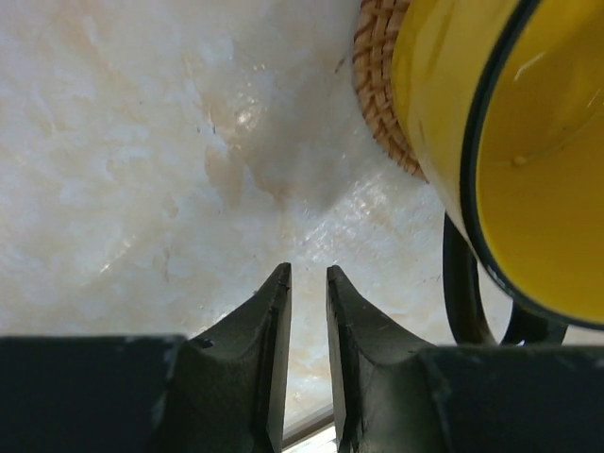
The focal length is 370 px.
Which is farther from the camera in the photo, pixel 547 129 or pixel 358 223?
pixel 358 223

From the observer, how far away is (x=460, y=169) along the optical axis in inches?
2.46

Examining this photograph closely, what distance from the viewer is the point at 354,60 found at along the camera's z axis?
0.440 feet

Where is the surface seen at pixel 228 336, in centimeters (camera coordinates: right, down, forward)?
(-1.7, 2.4, 7.9)

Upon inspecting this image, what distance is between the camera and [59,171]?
16.0 cm

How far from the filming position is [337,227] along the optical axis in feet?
0.567

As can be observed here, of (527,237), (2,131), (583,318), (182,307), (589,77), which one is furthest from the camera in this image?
(182,307)

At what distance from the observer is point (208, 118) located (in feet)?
0.486

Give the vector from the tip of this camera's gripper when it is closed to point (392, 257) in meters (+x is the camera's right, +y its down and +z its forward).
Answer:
(0.041, -0.004, 0.032)

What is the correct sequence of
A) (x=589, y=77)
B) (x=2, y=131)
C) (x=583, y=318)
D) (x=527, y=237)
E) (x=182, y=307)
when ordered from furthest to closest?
(x=182, y=307), (x=2, y=131), (x=589, y=77), (x=527, y=237), (x=583, y=318)

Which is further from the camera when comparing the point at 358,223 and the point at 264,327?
the point at 358,223

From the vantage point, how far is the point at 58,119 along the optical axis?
0.149 m

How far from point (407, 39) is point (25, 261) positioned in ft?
0.664

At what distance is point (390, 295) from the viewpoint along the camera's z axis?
193 millimetres

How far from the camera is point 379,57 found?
131 mm

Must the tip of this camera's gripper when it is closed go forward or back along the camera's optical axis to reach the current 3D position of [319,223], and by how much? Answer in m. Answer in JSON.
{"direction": "forward", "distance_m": 0.023}

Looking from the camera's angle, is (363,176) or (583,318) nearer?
(583,318)

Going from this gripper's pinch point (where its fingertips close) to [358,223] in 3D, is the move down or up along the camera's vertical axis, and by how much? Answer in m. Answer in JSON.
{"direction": "up", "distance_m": 0.021}

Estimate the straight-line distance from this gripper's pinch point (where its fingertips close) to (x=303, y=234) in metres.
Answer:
0.030

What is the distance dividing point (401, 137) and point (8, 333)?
241 mm

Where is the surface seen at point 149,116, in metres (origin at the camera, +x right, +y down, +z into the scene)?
(-0.063, -0.045, 0.148)

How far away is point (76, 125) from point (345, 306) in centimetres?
13.2

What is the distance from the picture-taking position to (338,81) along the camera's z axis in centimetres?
14.1

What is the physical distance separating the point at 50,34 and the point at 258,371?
147mm

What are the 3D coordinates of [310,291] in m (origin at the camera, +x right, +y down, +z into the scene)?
(0.002, 0.033, 0.192)

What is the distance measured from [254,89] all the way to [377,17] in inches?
2.01
